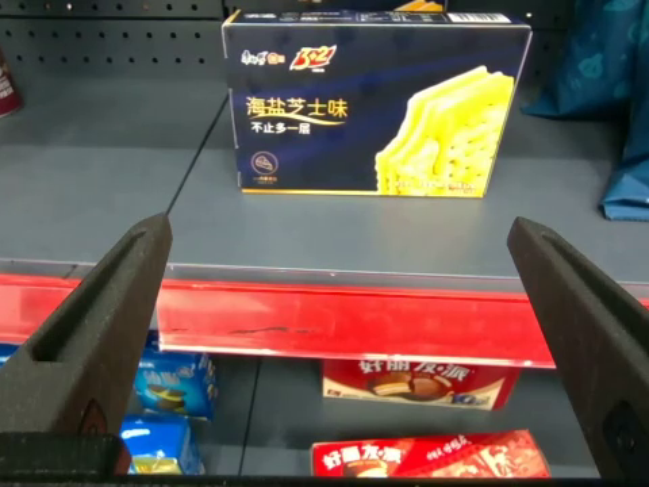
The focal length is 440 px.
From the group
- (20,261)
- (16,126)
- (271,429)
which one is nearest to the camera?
(20,261)

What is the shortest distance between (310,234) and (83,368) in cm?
19.6

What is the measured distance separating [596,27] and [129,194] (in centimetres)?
37.6

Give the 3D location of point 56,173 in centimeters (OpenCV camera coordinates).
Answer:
(-19.6, -5.1, 31.7)

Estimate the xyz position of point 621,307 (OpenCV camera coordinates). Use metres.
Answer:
(0.060, 0.013, 0.090)

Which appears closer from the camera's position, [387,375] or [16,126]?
[16,126]

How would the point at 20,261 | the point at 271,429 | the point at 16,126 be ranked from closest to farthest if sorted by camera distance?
the point at 20,261
the point at 16,126
the point at 271,429

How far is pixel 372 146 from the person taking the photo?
0.28 m

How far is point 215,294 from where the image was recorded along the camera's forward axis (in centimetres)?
24.0

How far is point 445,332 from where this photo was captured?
0.805 ft

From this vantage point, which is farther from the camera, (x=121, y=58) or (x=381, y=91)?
(x=121, y=58)

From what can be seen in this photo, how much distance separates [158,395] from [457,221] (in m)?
0.47

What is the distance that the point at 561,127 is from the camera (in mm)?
384

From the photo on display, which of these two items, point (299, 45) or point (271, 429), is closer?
point (299, 45)

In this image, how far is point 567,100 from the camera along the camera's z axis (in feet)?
1.26

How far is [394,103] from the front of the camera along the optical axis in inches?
10.32

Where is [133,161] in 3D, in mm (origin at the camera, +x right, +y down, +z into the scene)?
(-146, -62, 333)

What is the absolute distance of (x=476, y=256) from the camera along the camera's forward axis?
9.93 inches

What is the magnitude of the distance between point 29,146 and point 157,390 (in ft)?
1.13

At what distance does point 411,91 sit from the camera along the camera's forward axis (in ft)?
0.85

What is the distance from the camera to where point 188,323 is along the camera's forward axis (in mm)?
249

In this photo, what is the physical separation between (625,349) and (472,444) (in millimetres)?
474

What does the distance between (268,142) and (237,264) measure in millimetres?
84
